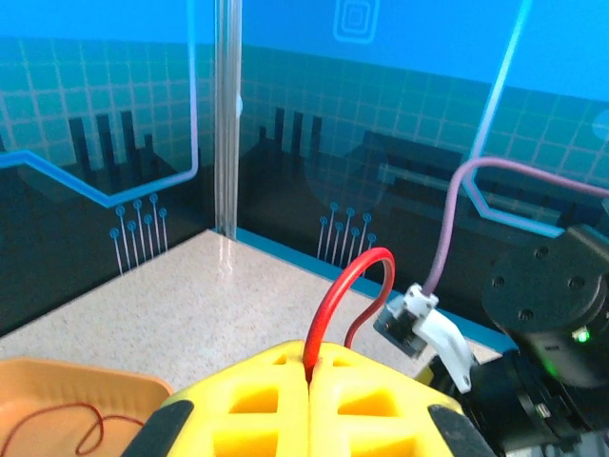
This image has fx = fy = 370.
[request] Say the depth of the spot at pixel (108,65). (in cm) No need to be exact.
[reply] About 56 cm from the camera.
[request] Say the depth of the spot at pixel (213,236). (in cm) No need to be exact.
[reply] About 86 cm from the camera.
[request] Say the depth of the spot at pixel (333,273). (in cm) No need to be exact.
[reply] About 79 cm from the camera.
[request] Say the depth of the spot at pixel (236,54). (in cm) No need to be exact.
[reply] About 73 cm from the camera.
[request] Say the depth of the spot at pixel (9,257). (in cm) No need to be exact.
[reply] About 52 cm from the camera.
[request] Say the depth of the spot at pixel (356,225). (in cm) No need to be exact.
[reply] About 75 cm from the camera.
